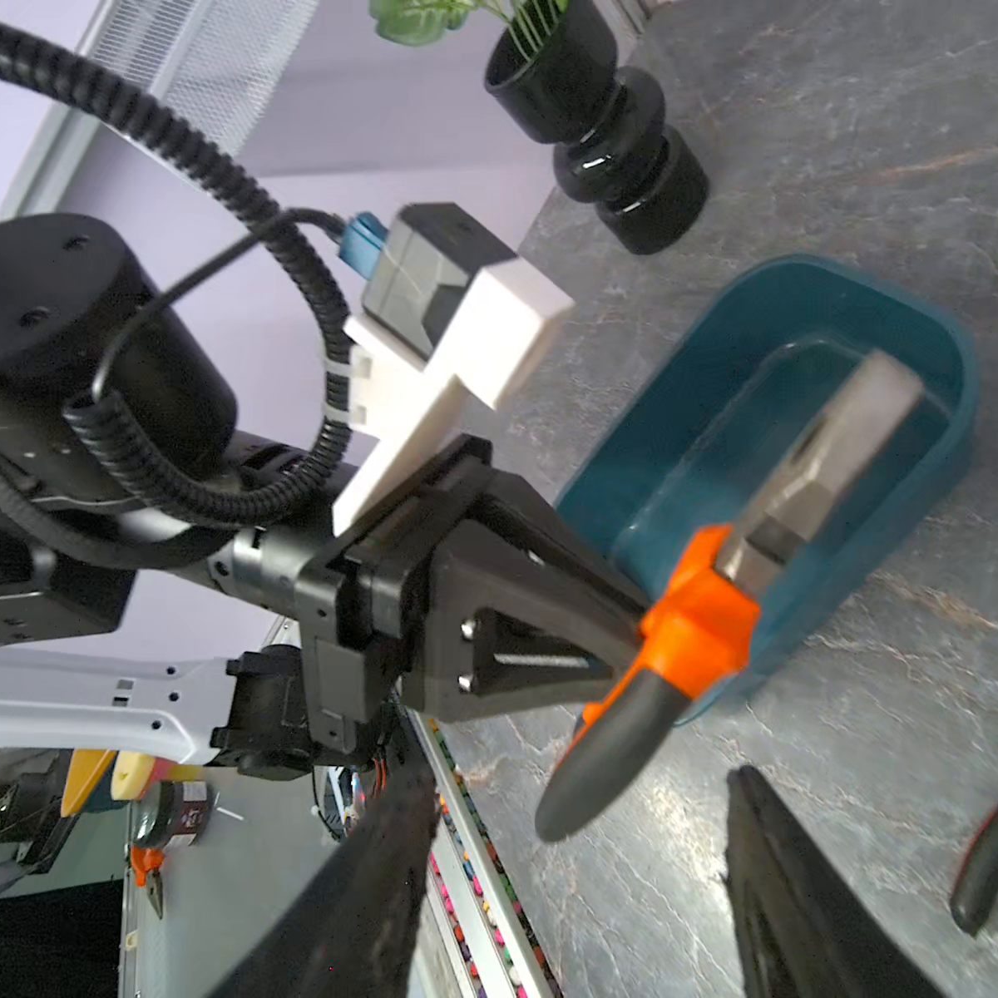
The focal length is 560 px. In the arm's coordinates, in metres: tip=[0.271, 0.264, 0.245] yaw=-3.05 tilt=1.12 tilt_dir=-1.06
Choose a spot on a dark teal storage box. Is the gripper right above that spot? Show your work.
Dark teal storage box: at (796, 320)
Where the gripper would land: (911, 816)
Gap right in the picture ≈ 0.006 m, ignoring height (the point only appears left of the landing spot because of the viewpoint)
Gap up in the picture ≈ 0.256 m
Picture right, in the arm's axes = (cos(yaw), sin(yaw)) = (cos(-3.05), sin(-3.05)) = (-0.996, -0.091)
Picture up, in the arm's axes = (-sin(yaw), cos(yaw)) = (0.091, -0.996)
Move = gap right × picture right + gap up × picture up = 0.006 × (-0.996, -0.091) + 0.256 × (0.091, -0.996) = (0.017, -0.256) m
Goal = tip + move = (0.271, 0.264) + (0.017, -0.256) = (0.288, 0.008) m
Length of the move = √(0.017² + (-0.256)²) = 0.257 m
Lined up (within 0.02 m)? 0.257 ≥ 0.02, so no
